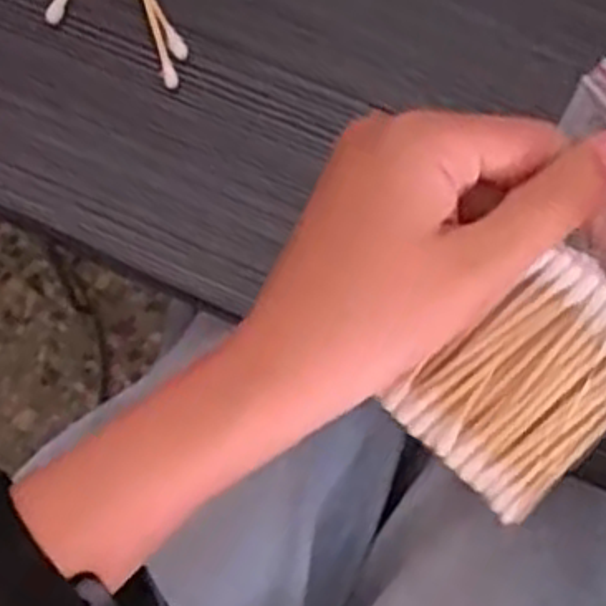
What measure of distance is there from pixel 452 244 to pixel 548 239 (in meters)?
0.03

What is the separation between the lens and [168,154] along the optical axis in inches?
15.40

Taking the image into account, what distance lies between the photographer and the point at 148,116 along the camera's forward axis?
1.298 ft

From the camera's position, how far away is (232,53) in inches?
15.97

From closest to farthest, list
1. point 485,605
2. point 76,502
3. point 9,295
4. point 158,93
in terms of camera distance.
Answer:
point 76,502, point 485,605, point 158,93, point 9,295

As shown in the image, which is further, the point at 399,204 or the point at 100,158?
the point at 100,158

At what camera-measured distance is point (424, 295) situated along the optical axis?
0.938 feet

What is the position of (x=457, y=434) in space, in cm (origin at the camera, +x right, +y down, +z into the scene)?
(4.6, 3.9, 31.3)

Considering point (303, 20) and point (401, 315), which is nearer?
point (401, 315)

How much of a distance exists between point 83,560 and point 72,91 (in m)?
0.20

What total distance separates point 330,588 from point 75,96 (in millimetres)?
214

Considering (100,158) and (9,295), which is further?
(9,295)

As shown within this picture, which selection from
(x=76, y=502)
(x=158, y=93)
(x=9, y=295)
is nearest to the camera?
(x=76, y=502)

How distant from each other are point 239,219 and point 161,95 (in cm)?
5.8

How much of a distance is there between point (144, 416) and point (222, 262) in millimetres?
107

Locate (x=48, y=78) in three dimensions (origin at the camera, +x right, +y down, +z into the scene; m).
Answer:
(-0.097, -0.085, 0.399)

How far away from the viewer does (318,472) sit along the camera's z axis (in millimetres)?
379

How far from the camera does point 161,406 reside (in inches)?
11.13

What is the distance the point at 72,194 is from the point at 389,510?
17.1 cm

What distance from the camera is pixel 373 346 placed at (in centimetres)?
28.7

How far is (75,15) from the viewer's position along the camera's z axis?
0.41 meters

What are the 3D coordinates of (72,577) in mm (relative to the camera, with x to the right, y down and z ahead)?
(-63, 75, 276)

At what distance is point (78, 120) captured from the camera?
396mm
